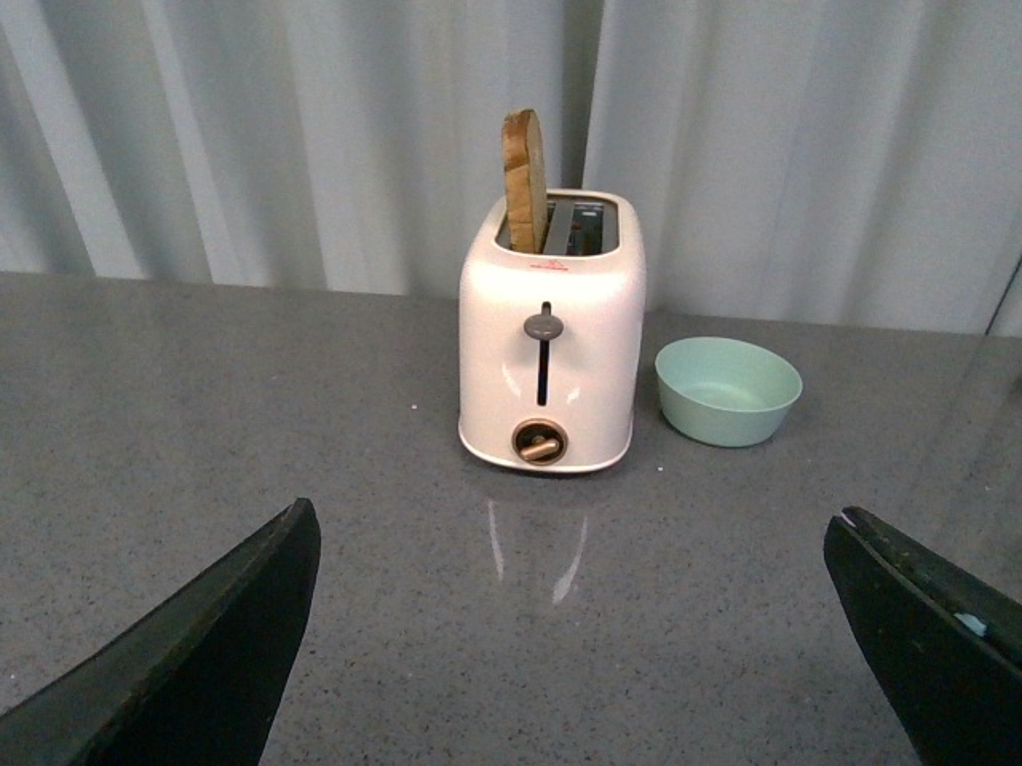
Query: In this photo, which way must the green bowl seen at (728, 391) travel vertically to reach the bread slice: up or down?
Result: Up.
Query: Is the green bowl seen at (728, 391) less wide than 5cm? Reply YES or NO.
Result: NO.
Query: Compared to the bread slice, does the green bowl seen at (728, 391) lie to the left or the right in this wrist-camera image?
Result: Right.
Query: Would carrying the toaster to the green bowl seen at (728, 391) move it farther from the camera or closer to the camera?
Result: Farther.
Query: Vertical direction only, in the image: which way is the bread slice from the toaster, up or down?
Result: Up.
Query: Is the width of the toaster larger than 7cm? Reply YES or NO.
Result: YES.
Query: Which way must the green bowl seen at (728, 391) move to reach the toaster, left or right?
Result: Left.
